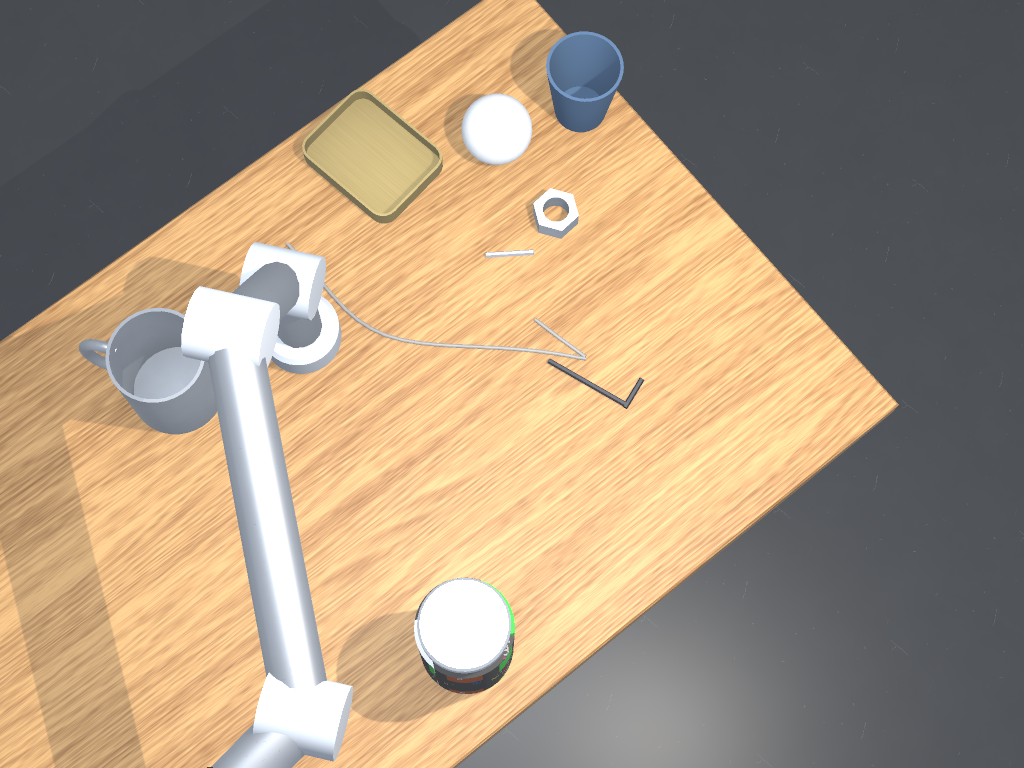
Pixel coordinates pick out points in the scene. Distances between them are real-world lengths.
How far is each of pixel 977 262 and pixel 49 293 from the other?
4.221 feet

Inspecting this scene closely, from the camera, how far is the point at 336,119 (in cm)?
159.8

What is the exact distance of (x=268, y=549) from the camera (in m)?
1.197

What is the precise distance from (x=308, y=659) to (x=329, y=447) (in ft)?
1.150

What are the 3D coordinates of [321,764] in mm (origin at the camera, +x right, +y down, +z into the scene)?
(-164, 327, 1429)

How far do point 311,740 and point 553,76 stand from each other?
0.686 m

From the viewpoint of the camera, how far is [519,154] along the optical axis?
1557mm

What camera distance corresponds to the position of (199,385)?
4.698 ft

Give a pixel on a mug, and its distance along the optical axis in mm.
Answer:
(156, 371), 1524 mm

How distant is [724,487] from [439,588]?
312 mm

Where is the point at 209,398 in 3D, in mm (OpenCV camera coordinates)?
(-269, 13, 1477)

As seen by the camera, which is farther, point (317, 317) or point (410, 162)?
point (410, 162)

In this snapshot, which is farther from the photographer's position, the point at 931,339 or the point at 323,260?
the point at 931,339

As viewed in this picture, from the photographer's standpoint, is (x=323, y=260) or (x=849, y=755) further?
(x=849, y=755)

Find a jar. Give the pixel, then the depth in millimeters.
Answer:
(465, 635), 1318 millimeters

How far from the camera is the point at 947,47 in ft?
7.911

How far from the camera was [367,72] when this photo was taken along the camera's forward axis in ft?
7.844

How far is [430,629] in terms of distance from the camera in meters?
1.319

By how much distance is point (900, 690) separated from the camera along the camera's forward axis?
214.8 centimetres
